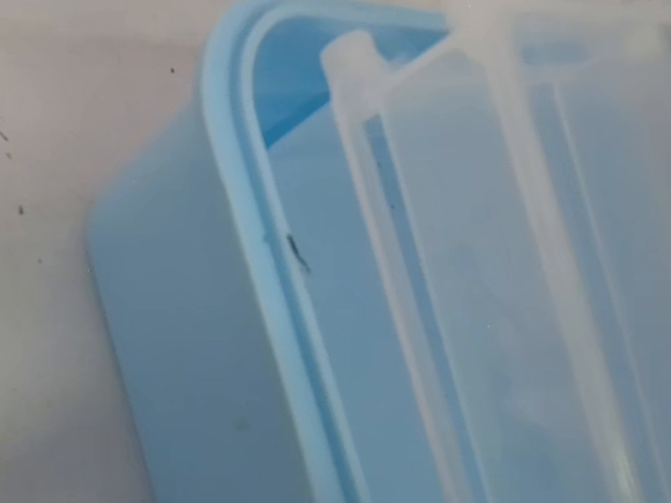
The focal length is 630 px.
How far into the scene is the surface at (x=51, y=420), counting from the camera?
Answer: 13.0cm.
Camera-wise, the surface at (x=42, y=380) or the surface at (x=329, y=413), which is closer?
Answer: The surface at (x=329, y=413).
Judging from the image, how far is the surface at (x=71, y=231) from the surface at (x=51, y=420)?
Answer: 4.2cm.
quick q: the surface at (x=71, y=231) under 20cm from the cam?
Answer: Yes.
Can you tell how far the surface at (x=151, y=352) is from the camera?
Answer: 13.1cm.
